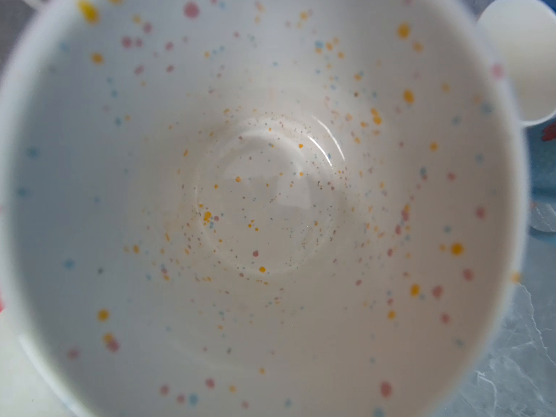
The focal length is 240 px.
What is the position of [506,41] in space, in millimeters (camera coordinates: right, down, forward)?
(176, -120, 182)

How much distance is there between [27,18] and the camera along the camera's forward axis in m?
0.214

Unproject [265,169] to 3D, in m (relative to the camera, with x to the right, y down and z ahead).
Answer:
(-0.006, -0.019, 0.124)

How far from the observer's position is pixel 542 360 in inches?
11.07

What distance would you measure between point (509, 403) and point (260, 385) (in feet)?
1.237

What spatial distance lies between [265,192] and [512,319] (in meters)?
0.340

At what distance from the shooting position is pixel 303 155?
0.405 ft

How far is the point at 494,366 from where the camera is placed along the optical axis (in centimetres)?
27.1

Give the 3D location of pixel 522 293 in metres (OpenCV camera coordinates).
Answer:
(0.284, 0.092, 0.279)

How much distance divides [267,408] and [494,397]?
0.359 meters

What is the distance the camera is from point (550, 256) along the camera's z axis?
0.287 metres

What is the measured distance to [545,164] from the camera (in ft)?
0.664

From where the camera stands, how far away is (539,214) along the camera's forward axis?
28.7 cm

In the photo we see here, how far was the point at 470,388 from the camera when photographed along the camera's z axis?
0.873ft

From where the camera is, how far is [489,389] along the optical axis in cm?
27.0
